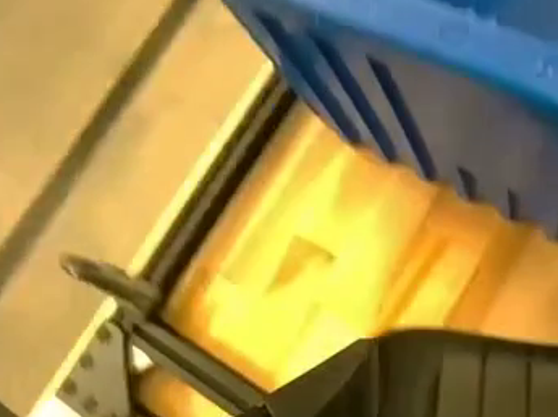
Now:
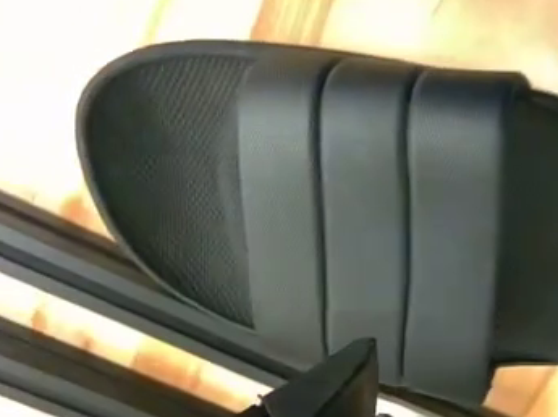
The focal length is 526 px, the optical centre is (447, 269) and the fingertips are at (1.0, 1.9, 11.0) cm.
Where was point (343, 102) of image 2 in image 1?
[498, 360]
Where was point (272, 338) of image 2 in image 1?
out of view
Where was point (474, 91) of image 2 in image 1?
out of view
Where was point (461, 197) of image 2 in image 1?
[557, 405]
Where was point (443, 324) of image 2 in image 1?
out of view
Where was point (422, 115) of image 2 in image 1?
[538, 367]
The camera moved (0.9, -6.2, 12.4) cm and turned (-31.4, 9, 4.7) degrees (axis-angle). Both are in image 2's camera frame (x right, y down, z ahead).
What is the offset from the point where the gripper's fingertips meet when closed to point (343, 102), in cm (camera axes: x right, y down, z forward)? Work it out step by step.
In image 1: (498, 360)
Lens distortion: small
Without the rotation = (498, 360) rotated by (31.4, -9, -4.7) degrees = (409, 59)
Parallax in x = 409 - 343 = 66 px
Pixels from centre = 409 - 447 = -38 px
Depth = (focal length * move right - pixels from centre * move ahead) / parallax = (526 * 0.9 - (-38) * 12.4) / 66 = (473.4 - (-471.2)) / 66 = 944.6 / 66 = 14.3 cm
Right of the camera = (x - centre x) * depth / focal length = (343 - 447) * 14.3 / 526 = -2.8 cm
Down from the camera = (y - centre y) * depth / focal length = (102 - 269) * 14.3 / 526 = -4.5 cm
From the fingertips = (right, down, depth) - fingertips = (-2.8, -4.5, 14.3) - (1.0, 1.9, 11.0) = (-3.8, -6.4, 3.3) cm
Would closing now pinch that exact spot? no
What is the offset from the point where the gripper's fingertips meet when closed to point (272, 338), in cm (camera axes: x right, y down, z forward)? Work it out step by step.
In image 1: out of view, so can't triangulate
Depth by eye ≈ 17.6 cm
Right of the camera = (x - centre x) * depth / focal length = (272 - 447) * 17.6 / 526 = -5.9 cm
Down from the camera = (y - centre y) * depth / focal length = (338 - 269) * 17.6 / 526 = 2.3 cm
From the fingertips = (right, down, depth) - fingertips = (-5.9, 2.3, 17.6) - (1.0, 1.9, 11.0) = (-6.9, 0.4, 6.6) cm
Would closing now pinch that exact spot? no
